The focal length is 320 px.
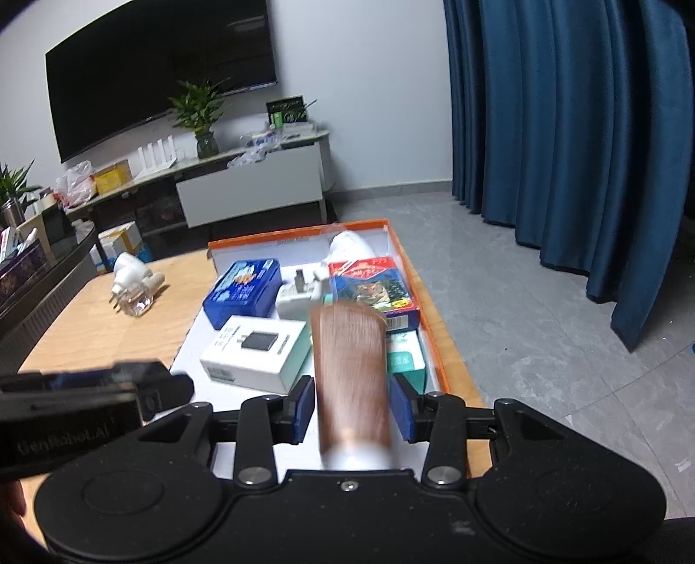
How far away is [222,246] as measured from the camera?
1.271 feet

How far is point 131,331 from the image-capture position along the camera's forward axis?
1.094ft

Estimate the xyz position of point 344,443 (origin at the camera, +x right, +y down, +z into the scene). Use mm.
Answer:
(-2, 51, 111)

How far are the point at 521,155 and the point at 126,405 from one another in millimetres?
1373

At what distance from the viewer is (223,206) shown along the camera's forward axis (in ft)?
4.084

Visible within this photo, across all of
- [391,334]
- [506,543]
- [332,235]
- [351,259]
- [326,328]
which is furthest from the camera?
[332,235]

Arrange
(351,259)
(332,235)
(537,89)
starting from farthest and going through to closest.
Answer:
1. (537,89)
2. (332,235)
3. (351,259)

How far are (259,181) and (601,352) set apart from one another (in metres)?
1.338

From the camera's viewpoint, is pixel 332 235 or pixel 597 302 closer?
pixel 332 235

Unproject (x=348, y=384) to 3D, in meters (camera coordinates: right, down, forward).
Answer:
(-0.001, 0.032, 0.128)

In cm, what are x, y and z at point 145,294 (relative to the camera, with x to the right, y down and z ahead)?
(-27.2, -1.3, 36.9)

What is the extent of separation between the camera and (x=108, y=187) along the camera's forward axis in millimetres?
1277

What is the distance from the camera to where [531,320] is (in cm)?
83.4

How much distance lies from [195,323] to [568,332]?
35.74 inches

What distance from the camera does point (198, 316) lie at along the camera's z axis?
339mm

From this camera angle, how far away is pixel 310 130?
1.353 metres

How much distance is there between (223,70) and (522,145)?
4.648 ft

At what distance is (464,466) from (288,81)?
5.830 feet

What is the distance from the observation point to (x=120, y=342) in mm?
318

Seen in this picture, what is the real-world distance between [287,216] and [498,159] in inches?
42.75

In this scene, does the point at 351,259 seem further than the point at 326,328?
Yes

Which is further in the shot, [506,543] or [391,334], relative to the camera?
[391,334]

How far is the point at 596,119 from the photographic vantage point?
65.4 cm
